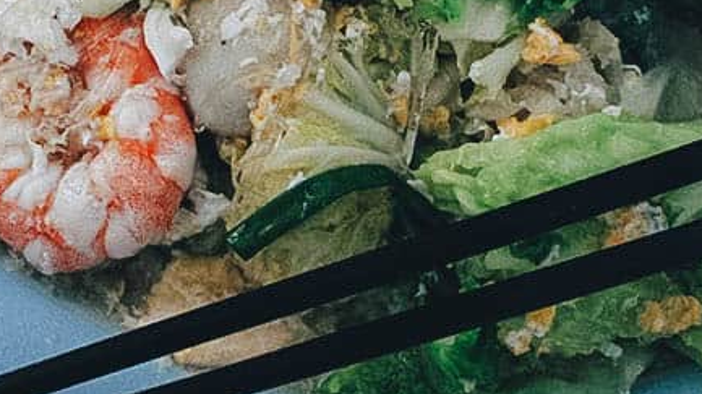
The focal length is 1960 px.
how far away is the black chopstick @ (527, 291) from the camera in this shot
0.277m
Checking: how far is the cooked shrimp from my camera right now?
0.317m
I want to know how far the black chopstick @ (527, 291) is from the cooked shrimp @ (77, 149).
0.083m
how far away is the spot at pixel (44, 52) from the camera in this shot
0.319m
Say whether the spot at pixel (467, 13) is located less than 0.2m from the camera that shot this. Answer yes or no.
No
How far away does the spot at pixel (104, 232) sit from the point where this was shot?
0.314m
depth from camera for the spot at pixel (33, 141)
0.315m
